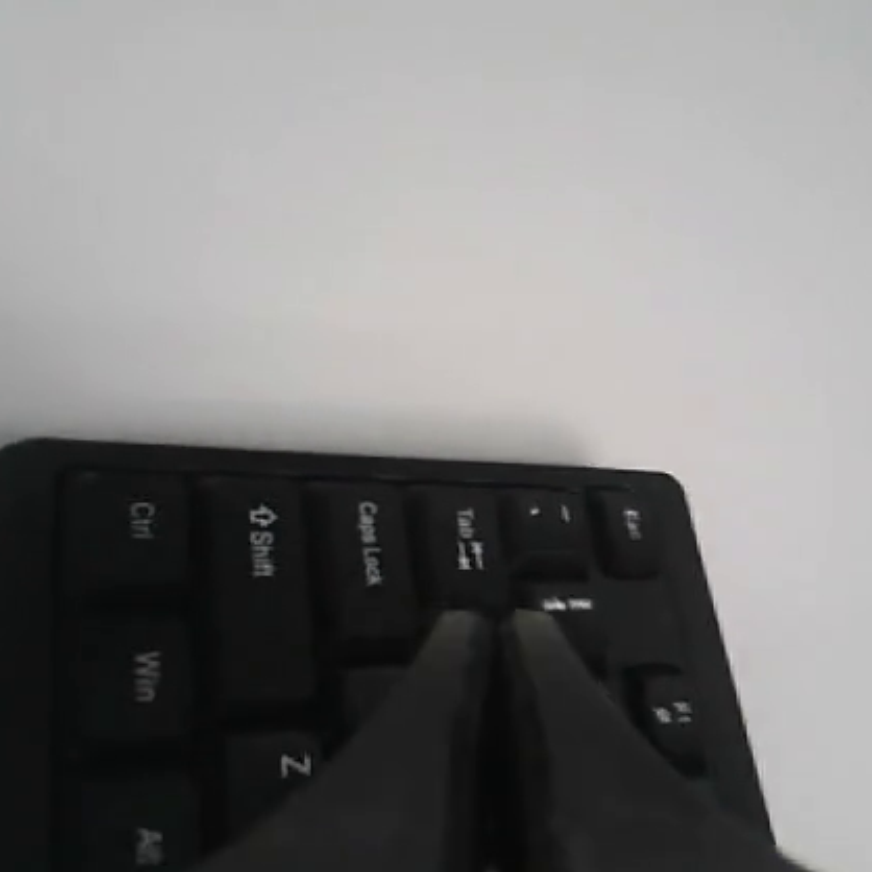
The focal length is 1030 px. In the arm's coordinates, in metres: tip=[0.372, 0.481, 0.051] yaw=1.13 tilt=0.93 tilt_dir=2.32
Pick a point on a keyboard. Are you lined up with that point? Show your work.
Keyboard: pixel (163, 628)
Where the gripper would land, going straight down: (304, 817)
Gap right in the picture ≈ -0.030 m
Gap up in the picture ≈ 0.022 m
Picture right, in the arm's axes = (cos(yaw), sin(yaw)) = (cos(1.13), sin(1.13)) = (0.427, 0.904)
Picture up, in the arm's axes = (-sin(yaw), cos(yaw)) = (-0.904, 0.427)
Move = gap right * picture right + gap up * picture up = -0.030 * (0.427, 0.904) + 0.022 * (-0.904, 0.427) = (-0.033, -0.018) m
Target = tip + move = (0.372, 0.481) + (-0.033, -0.018) = (0.339, 0.463) m
Length of the move = sqrt((-0.033)^2 + (-0.018)^2) = 0.038 m
Lined up (within 0.02 m)? 0.038 >= 0.02, so no
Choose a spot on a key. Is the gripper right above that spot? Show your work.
Key: pixel (253, 516)
Where the gripper would land, going straight down: (304, 817)
Gap right in the picture ≈ -0.019 m
Gap up in the picture ≈ 0.043 m
Picture right, in the arm's axes = (cos(yaw), sin(yaw)) = (cos(1.13), sin(1.13)) = (0.427, 0.904)
Picture up, in the arm's axes = (-sin(yaw), cos(yaw)) = (-0.904, 0.427)
Move = gap right * picture right + gap up * picture up = -0.019 * (0.427, 0.904) + 0.043 * (-0.904, 0.427) = (-0.047, 0.001) m
Target = tip + move = (0.372, 0.481) + (-0.047, 0.001) = (0.325, 0.482) m
Length of the move = sqrt((-0.047)^2 + 0.001^2) = 0.047 m
Lined up (within 0.02 m)? 0.047 >= 0.02, so no
